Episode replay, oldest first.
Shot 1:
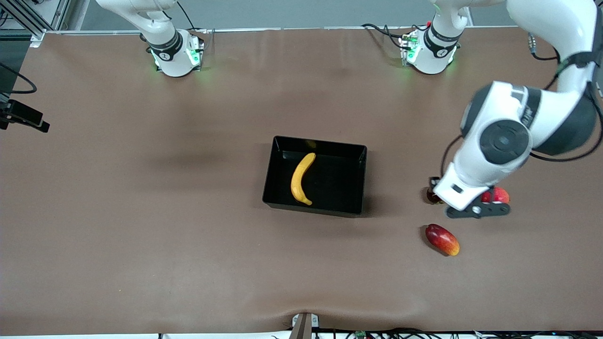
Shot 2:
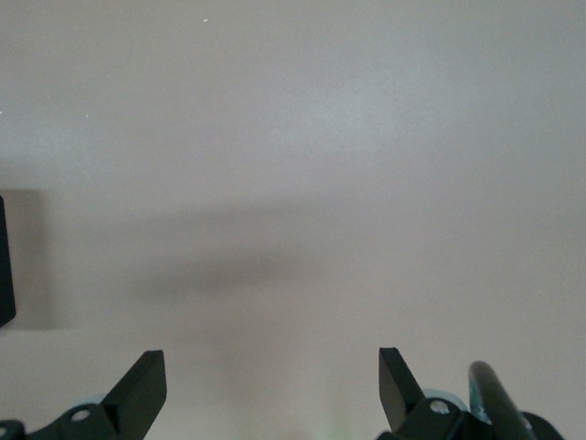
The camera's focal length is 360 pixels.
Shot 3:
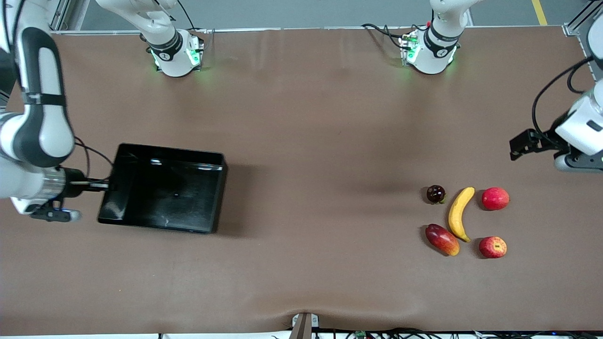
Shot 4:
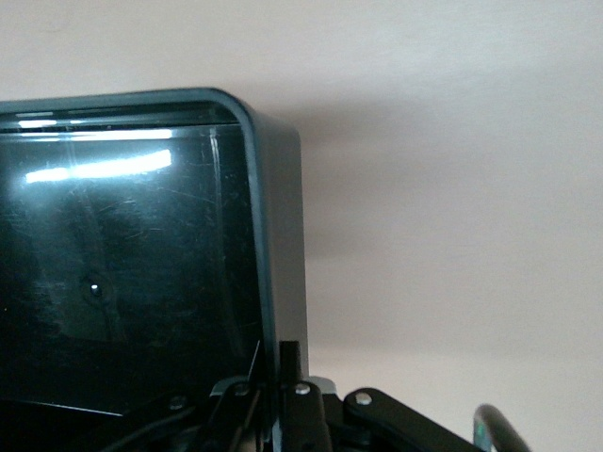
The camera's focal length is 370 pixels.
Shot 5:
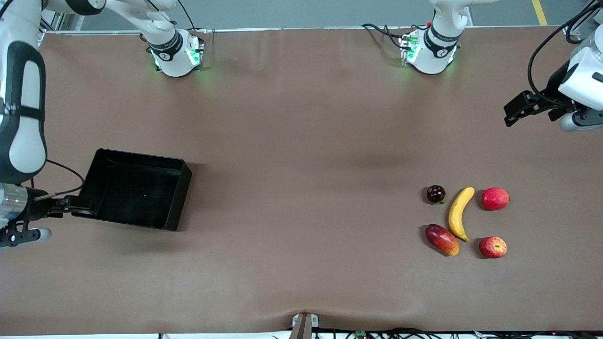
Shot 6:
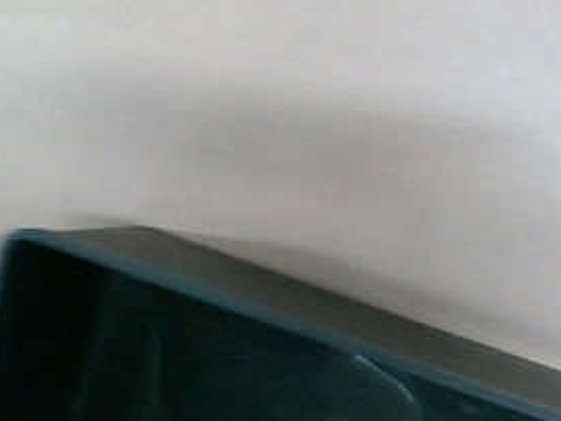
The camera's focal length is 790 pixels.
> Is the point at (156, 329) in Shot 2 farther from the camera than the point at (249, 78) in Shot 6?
yes
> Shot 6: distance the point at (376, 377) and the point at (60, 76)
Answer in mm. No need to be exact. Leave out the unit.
215
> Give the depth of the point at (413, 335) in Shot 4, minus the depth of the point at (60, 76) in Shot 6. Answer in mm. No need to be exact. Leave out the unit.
-57
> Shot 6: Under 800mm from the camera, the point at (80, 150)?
yes
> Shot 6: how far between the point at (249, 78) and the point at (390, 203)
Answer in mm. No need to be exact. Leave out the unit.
90
